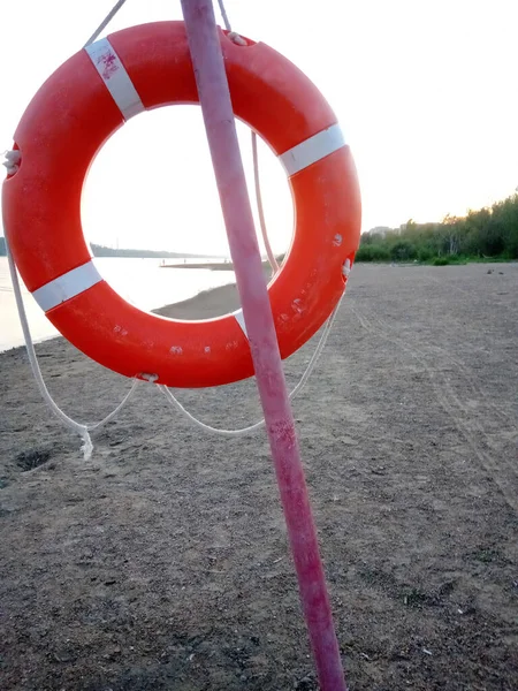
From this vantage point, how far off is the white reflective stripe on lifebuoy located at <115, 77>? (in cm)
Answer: 150.3 centimetres
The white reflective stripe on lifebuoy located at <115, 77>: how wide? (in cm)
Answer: 4.6 centimetres
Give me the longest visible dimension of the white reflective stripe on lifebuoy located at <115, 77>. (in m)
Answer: 0.160 metres
